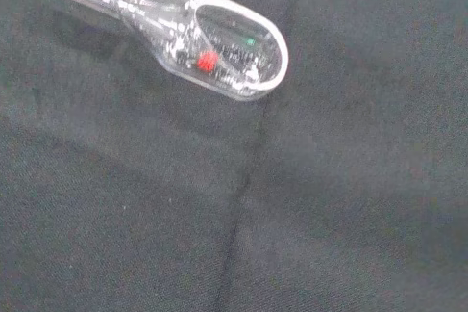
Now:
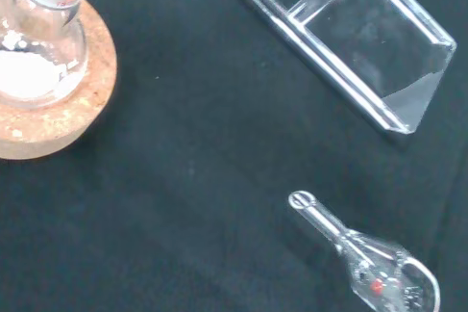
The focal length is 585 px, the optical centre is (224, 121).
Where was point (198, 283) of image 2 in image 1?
out of view
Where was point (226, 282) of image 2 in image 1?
out of view
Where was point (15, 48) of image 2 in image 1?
out of view
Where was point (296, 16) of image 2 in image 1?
out of view
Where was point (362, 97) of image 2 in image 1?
out of view
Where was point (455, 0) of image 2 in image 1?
out of view
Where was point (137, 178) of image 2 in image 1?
out of view
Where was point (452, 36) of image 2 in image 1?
out of view
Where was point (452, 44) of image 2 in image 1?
out of view
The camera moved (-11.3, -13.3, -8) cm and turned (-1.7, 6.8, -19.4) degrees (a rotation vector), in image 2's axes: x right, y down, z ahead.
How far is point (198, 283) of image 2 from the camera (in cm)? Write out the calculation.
Match in image 1: out of view, so can't triangulate
Depth by eye ≈ 28.6 cm
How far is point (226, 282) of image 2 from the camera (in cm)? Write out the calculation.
Match in image 1: out of view, so can't triangulate
Depth by eye ≈ 29.3 cm
